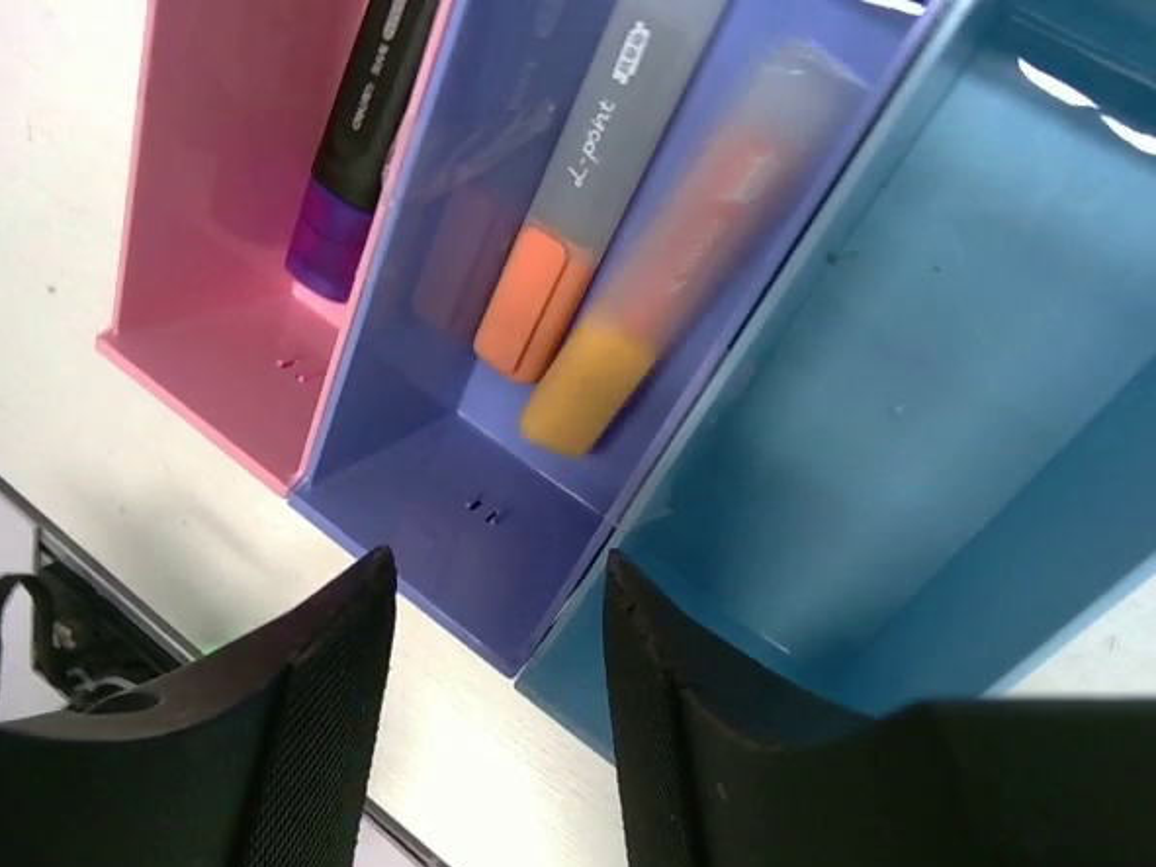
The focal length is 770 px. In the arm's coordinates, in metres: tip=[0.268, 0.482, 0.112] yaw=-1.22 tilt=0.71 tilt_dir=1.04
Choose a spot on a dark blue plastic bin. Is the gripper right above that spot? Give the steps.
Dark blue plastic bin: pixel (493, 519)
Going straight down, the gripper lands at: (655, 444)
Offset right in the image ≈ -0.037 m
Offset up in the image ≈ -0.020 m
Image right, in the arm's axes = (cos(yaw), sin(yaw)) = (cos(-1.22), sin(-1.22)) = (0.344, -0.939)
Image up, in the arm's axes = (-sin(yaw), cos(yaw)) = (0.939, 0.344)
Move = offset right × image right + offset up × image up = -0.037 × (0.344, -0.939) + (-0.020) × (0.939, 0.344) = (-0.032, 0.028) m
Target = tip + move = (0.268, 0.482) + (-0.032, 0.028) = (0.236, 0.510) m
Length of the move = √((-0.032)² + 0.028²) = 0.043 m
Lined up (within 0.02 m)? 0.043 ≥ 0.02, so no
